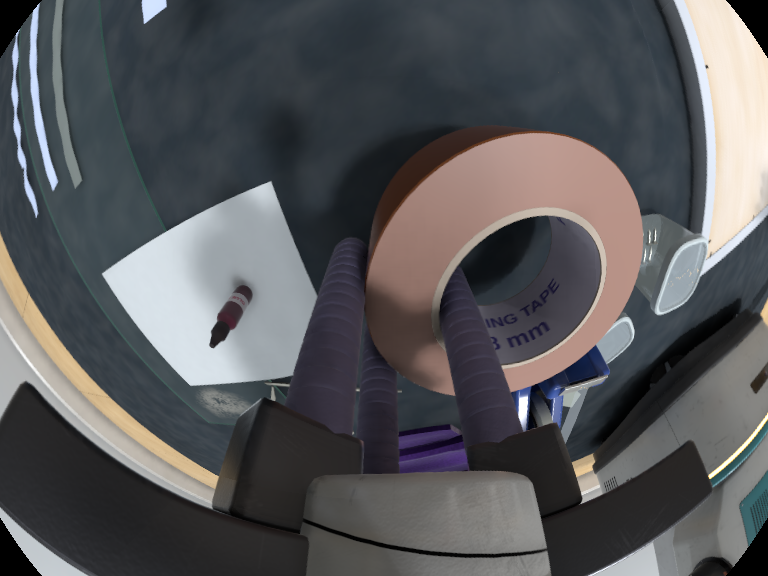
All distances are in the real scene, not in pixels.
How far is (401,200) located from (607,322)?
0.401 feet

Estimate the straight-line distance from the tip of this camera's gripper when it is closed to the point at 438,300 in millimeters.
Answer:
47

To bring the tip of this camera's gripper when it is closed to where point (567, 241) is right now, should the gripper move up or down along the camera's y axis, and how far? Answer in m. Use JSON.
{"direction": "up", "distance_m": 0.020}

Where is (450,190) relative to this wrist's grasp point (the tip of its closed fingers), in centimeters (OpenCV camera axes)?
(1.5, -2.5, -6.7)

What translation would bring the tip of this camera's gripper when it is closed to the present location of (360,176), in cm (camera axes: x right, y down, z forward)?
(-1.9, -6.6, 1.9)

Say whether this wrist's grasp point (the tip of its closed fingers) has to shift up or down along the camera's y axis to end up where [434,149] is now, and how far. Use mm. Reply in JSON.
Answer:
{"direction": "up", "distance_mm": 48}

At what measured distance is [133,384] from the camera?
1.150ft

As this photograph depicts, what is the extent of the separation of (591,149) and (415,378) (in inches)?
4.76

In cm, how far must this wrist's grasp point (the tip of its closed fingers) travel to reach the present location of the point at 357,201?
6.3

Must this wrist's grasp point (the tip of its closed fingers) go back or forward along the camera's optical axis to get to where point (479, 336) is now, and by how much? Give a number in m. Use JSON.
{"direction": "back", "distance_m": 0.057}

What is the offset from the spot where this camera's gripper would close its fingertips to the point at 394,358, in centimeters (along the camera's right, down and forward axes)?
(0.0, 3.5, -2.6)

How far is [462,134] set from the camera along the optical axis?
0.088 m

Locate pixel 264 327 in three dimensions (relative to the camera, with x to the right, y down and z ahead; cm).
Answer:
(-11.2, 3.7, 23.4)

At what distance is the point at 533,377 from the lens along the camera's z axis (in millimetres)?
127

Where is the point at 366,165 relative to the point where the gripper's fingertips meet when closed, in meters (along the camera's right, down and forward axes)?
(-0.015, -0.072, 0.015)

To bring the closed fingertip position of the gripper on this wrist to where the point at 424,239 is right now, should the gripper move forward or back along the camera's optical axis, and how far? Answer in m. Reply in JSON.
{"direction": "back", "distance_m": 0.057}

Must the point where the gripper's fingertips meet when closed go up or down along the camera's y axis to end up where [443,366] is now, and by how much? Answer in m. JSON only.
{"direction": "down", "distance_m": 0.040}

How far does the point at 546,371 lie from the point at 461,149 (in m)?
0.123

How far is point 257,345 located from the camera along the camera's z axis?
9.70 inches

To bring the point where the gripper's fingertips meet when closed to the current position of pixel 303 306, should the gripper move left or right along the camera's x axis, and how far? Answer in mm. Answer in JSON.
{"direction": "left", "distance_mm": 72}
